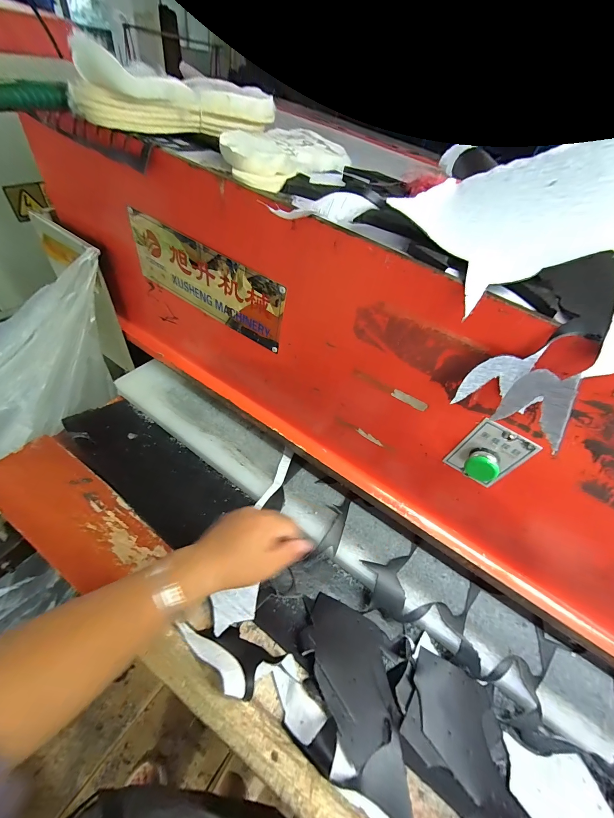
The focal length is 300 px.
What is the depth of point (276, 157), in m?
0.384
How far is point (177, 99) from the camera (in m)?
0.359
